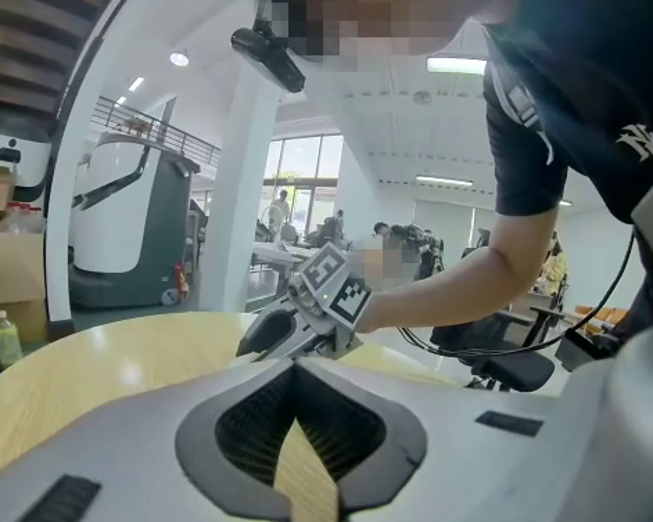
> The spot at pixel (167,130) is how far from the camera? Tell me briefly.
Measured from the camera, the spot at pixel (167,130) is 15.0 ft away.
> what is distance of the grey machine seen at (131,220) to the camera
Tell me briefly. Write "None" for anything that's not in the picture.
The distance from the camera to the grey machine seen at (131,220) is 2.8 ft.
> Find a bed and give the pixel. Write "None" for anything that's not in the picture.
None
